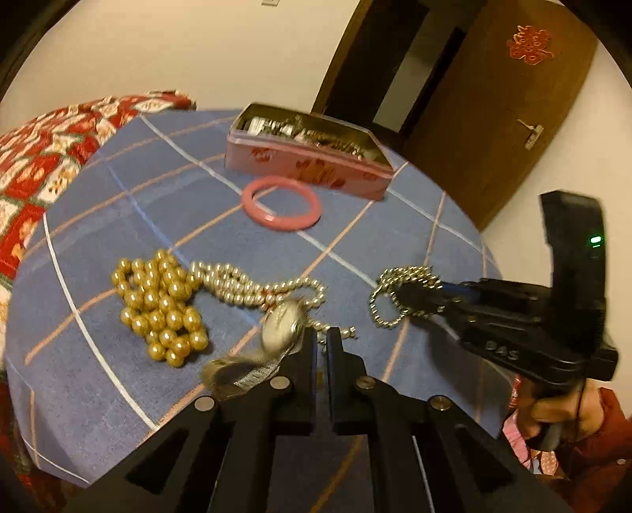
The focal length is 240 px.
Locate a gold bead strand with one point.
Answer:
(158, 308)

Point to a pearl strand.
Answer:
(245, 288)

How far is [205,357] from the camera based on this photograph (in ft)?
0.394

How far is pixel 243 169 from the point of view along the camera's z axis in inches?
9.32

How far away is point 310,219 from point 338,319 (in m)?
0.098

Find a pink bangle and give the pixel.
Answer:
(281,207)

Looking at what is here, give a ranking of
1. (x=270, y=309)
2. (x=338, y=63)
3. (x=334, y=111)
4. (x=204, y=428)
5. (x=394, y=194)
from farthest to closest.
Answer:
1. (x=334, y=111)
2. (x=338, y=63)
3. (x=394, y=194)
4. (x=270, y=309)
5. (x=204, y=428)

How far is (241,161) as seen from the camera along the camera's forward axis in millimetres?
229

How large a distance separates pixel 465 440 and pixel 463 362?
0.147m

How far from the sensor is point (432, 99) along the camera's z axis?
128.7cm

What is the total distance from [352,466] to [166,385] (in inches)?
4.30

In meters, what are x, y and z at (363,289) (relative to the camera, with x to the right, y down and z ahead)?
(0.036, 0.014, 0.192)

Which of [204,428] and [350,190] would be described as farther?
[350,190]

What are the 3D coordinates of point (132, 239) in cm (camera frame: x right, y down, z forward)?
(-14.1, -2.5, 14.4)

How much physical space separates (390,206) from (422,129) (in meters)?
1.627

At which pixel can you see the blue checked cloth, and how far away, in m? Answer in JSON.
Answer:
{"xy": [119, 245], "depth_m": 0.136}

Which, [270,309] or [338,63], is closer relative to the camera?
[270,309]

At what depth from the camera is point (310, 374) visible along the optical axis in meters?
0.085

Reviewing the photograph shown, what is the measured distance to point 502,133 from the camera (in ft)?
2.649

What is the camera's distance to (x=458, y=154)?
1.125 m

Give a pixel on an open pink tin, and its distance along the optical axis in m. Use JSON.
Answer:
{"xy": [304, 166], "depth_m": 0.243}

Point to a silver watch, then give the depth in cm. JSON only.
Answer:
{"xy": [283, 326], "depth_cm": 12.9}

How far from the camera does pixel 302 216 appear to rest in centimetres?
22.0
